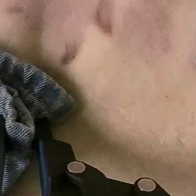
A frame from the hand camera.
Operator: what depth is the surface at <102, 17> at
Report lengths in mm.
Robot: 104 millimeters or so.
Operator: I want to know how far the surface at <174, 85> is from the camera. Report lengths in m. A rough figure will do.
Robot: About 0.11 meters from the camera.
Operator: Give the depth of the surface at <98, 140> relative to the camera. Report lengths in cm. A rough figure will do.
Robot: It's 11 centimeters away.
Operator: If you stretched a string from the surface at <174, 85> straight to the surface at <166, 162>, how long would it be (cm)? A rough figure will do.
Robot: Just about 4 centimeters.
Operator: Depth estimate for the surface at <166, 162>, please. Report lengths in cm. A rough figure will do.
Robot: 11 centimeters or so.
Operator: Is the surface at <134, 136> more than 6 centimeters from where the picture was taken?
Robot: Yep
